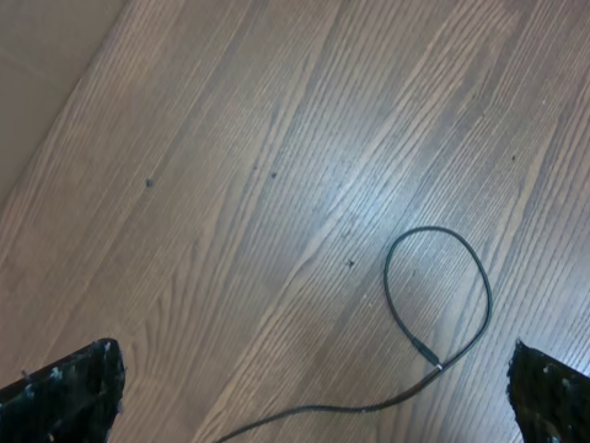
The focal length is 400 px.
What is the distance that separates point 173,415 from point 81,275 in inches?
8.08

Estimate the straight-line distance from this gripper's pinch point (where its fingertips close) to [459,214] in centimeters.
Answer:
37.3

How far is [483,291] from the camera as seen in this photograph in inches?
16.14

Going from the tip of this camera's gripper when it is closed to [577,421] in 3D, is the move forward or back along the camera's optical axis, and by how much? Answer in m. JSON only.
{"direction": "back", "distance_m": 0.027}

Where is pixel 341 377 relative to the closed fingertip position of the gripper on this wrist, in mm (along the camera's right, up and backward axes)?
(45, -135, -337)

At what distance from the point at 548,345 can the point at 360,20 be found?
41.7 centimetres

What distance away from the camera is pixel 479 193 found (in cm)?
42.1

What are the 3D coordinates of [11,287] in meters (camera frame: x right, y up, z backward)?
(-0.361, -0.084, -0.531)

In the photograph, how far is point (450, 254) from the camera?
0.421m

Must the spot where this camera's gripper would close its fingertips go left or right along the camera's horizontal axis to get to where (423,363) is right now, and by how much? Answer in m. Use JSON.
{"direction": "right", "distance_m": 0.131}

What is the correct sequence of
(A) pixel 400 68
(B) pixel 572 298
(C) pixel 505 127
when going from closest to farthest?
(B) pixel 572 298 → (C) pixel 505 127 → (A) pixel 400 68

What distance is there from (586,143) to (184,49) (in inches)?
18.99

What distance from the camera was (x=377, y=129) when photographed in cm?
45.1

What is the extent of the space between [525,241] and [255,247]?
0.296m

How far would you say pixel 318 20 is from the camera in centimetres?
48.1

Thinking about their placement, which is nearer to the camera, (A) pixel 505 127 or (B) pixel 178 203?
(A) pixel 505 127

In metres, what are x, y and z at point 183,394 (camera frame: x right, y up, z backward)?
(-0.127, -0.199, -0.467)

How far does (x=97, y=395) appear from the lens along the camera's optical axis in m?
0.087

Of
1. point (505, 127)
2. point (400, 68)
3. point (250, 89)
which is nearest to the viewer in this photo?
point (505, 127)

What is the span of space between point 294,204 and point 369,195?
0.284 ft

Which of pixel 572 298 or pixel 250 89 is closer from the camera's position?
pixel 572 298

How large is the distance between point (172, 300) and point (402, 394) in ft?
0.923

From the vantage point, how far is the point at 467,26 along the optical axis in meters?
0.442

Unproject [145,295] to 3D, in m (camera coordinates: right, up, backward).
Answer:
(-0.178, -0.089, -0.490)

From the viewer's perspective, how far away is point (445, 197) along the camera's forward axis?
0.428 metres

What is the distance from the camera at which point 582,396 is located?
0.067 m

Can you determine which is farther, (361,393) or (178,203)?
(178,203)
